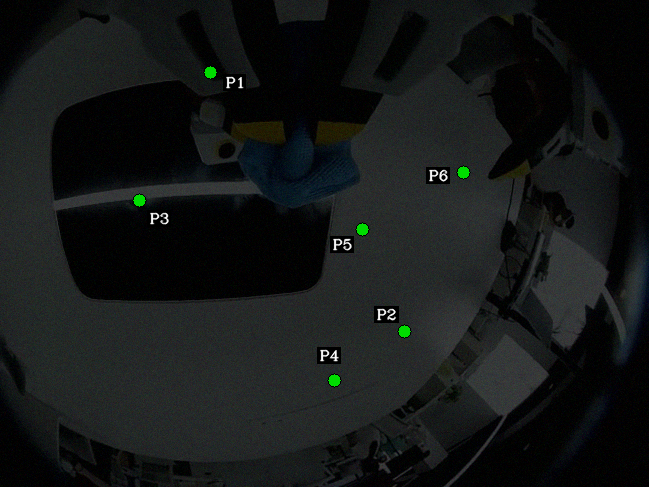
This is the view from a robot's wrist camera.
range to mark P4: 12.2in
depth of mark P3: 4.2in
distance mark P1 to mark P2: 15.6in
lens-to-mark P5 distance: 7.6in
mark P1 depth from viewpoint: 1.8in
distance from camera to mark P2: 12.7in
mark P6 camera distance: 8.8in
